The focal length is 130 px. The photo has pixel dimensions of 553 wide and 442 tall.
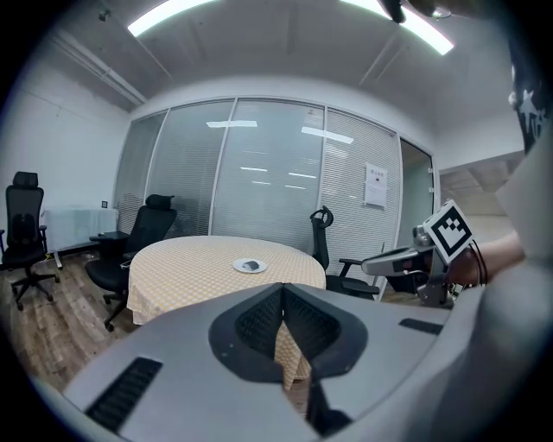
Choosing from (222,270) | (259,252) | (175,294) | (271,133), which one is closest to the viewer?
(175,294)

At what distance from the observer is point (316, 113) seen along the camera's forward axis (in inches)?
49.60

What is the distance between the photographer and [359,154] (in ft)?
4.201

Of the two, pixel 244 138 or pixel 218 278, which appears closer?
pixel 218 278

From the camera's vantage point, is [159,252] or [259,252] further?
[259,252]

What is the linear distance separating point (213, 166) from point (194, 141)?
1.525ft

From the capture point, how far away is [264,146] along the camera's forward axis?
127.3cm

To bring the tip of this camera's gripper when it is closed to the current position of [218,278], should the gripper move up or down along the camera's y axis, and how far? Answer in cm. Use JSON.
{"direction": "down", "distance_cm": 15.9}

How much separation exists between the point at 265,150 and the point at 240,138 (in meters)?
0.325

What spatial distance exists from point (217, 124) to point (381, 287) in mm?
2918

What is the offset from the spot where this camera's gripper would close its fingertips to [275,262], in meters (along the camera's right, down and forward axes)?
(-0.023, 0.171, 0.548)

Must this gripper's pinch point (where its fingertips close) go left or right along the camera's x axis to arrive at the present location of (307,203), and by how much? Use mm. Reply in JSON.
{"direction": "right", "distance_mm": 287}

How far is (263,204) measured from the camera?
4.254 ft

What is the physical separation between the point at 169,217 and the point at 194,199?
356mm

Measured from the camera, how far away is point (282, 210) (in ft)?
4.265

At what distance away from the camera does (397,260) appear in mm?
149

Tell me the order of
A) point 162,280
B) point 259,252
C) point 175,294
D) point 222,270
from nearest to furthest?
1. point 175,294
2. point 162,280
3. point 222,270
4. point 259,252

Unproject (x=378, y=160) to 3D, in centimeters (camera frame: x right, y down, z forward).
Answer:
(122.1, -73.2, 128.2)

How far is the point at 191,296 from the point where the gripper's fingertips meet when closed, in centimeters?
35.1

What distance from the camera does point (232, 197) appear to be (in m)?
1.292

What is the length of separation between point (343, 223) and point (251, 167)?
113.3cm

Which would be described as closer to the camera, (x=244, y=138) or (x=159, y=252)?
(x=159, y=252)

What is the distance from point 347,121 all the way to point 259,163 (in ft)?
4.010

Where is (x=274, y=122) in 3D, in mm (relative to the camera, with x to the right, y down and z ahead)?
(-42, -1099, 1262)

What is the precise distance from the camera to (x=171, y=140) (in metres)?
1.260

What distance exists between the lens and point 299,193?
1.294 metres

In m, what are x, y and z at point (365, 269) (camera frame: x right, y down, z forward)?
(0.143, 0.082, 0.182)
